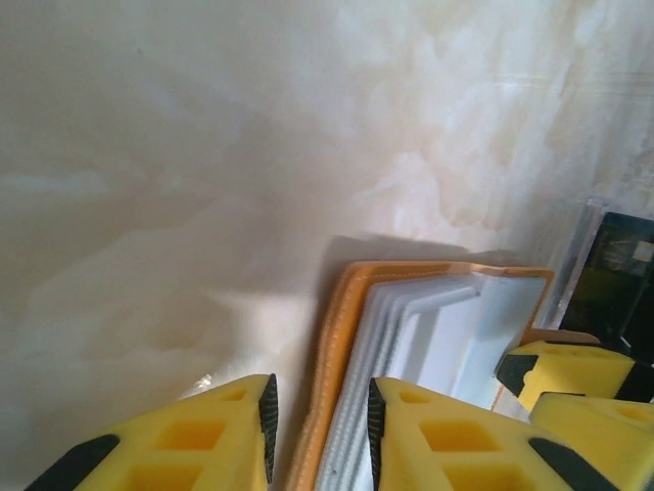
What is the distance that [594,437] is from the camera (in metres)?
0.141

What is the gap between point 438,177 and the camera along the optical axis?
0.128m

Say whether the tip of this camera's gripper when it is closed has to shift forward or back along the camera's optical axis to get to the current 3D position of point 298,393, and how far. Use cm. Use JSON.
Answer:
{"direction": "forward", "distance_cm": 2.6}

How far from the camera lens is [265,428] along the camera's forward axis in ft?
0.270

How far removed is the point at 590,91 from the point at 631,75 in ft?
0.176

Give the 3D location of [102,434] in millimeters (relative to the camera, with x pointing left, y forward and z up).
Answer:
(35, 64, -30)

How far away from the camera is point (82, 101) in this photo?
0.198 feet

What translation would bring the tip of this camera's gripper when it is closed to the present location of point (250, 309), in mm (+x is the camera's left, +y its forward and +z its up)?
(17, 2, 20)

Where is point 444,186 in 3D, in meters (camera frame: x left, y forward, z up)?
(-0.041, 0.132, 0.020)

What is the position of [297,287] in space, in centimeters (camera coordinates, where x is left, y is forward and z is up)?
(0.6, 10.4, -1.0)

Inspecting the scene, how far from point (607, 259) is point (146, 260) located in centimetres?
26.3

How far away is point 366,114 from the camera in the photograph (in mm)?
99

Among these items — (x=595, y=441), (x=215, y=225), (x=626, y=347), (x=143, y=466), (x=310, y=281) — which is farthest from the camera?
(x=626, y=347)

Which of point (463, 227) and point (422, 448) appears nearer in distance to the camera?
point (422, 448)

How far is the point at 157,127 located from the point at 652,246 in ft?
0.894

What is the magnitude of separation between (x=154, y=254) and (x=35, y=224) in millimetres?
20

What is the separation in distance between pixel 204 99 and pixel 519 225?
6.28 inches

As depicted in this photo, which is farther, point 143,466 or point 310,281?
point 310,281

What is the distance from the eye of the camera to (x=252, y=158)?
0.271ft

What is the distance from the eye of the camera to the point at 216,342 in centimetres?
9.3

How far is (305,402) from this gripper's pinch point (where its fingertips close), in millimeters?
32

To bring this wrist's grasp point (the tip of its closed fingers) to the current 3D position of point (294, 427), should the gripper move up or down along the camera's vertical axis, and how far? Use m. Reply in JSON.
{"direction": "down", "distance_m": 0.021}

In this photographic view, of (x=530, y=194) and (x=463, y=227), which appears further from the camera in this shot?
(x=530, y=194)

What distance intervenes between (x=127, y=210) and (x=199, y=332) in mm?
32

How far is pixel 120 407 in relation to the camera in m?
0.082

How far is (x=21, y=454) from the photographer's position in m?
0.072

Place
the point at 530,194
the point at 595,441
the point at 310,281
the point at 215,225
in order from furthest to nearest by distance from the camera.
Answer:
the point at 530,194 → the point at 595,441 → the point at 310,281 → the point at 215,225
